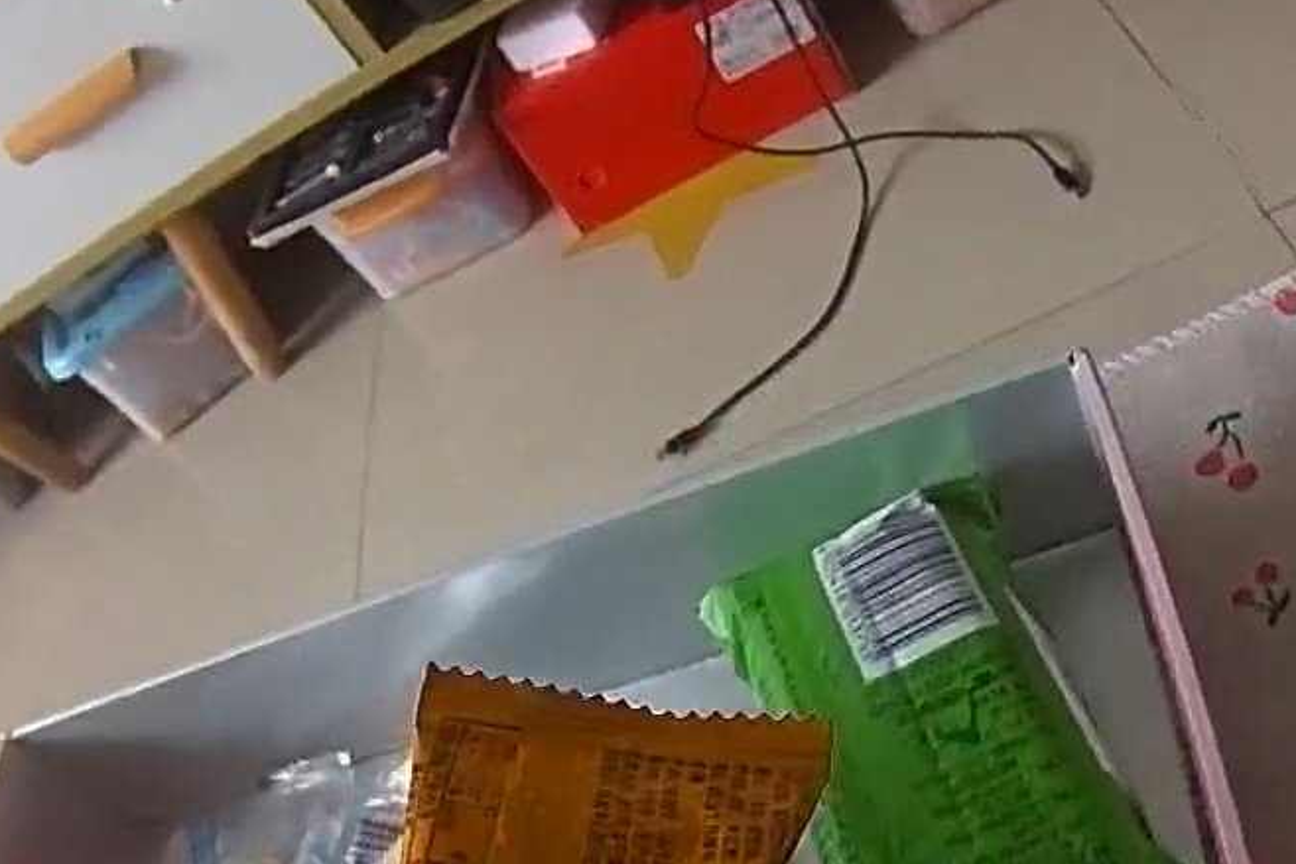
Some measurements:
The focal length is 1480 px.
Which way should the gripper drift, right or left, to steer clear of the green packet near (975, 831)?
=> left
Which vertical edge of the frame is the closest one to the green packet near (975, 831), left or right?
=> right
